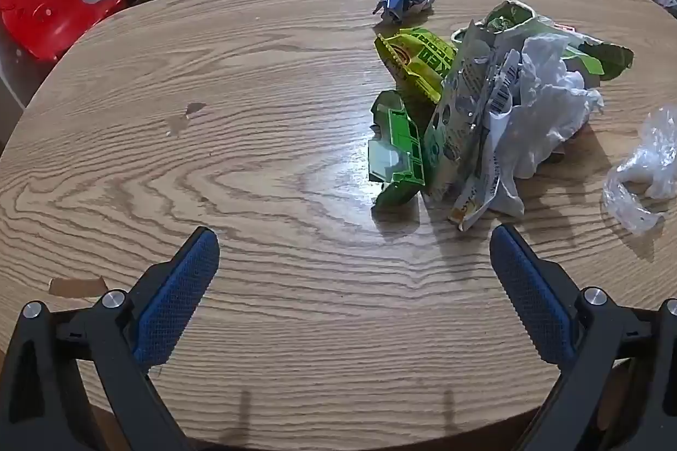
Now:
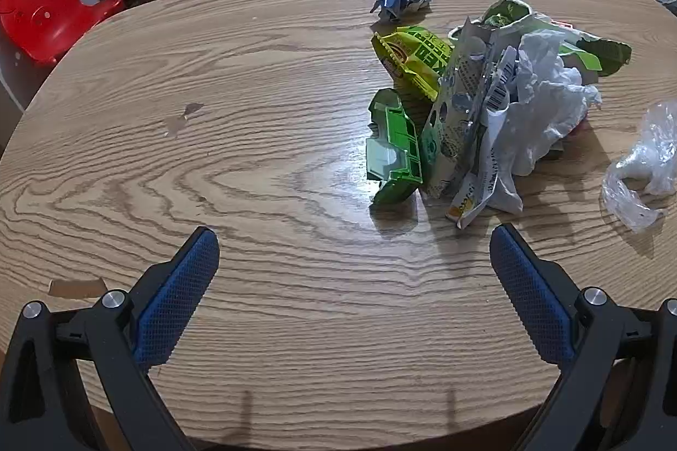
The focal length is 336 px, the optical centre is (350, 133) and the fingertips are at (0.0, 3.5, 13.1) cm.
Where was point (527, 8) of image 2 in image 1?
[530, 12]
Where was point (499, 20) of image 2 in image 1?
[502, 23]
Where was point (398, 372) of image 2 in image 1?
[400, 374]
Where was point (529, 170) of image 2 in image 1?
[530, 173]
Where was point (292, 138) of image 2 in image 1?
[295, 139]
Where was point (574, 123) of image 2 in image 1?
[576, 126]
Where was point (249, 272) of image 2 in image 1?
[252, 272]
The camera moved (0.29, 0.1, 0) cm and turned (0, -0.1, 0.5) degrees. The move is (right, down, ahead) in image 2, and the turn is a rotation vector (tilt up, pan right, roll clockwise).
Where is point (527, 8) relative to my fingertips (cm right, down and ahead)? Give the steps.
In image 1: (530, 12)
Lens distortion: too large to triangulate
Depth: about 20.1 cm
Right of the camera: about 12.5 cm
Down from the camera: about -8.8 cm
From the fingertips = (right, down, depth) - fingertips = (12.5, -8.8, 20.1) - (0.0, 3.5, 13.1) = (12.5, -12.3, 7.0) cm
Would closing now pinch that exact spot? no
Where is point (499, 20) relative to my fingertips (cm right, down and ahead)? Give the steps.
In image 1: (502, 23)
Lens distortion: too large to triangulate
Depth: about 24.0 cm
Right of the camera: about 12.0 cm
Down from the camera: about -9.1 cm
From the fingertips = (right, down, depth) - fingertips = (12.0, -9.1, 24.0) - (0.0, 3.5, 13.1) = (12.0, -12.6, 10.9) cm
Would closing now pinch that exact spot? no
